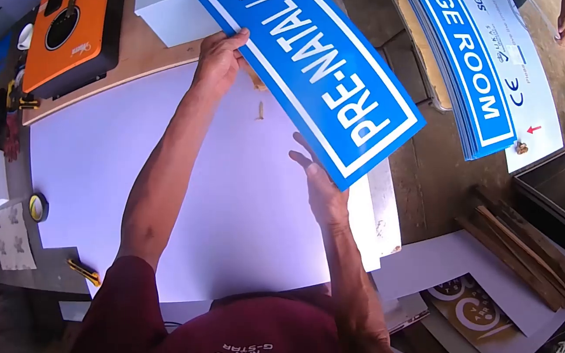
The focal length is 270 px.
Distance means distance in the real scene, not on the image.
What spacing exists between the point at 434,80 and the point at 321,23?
418 mm

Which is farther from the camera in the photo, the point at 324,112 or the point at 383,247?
the point at 383,247

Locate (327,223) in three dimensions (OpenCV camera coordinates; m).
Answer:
(0.072, 0.074, 0.416)

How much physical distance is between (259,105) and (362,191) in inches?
12.45

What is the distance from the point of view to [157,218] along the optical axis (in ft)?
1.12

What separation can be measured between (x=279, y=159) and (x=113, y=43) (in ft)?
1.85

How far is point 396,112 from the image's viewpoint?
0.41 metres

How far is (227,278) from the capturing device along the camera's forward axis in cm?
58.9

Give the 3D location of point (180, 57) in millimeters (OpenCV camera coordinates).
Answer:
(-263, -306, 609)

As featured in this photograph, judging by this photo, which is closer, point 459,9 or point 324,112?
point 324,112

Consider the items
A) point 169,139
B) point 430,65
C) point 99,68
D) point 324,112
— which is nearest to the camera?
point 169,139

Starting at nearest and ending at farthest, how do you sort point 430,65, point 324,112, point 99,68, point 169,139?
1. point 169,139
2. point 324,112
3. point 99,68
4. point 430,65

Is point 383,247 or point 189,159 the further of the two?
point 383,247

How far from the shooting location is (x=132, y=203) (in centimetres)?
33.5

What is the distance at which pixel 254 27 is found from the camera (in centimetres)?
39.8

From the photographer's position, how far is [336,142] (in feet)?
1.33

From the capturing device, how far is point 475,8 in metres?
0.64

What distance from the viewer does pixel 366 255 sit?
603mm

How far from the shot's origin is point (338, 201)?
40.0 centimetres

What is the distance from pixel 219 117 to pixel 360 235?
1.412ft

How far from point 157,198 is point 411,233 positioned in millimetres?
1371

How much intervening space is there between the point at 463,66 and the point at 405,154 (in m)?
0.82

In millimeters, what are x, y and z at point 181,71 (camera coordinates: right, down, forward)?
(-238, -245, 567)
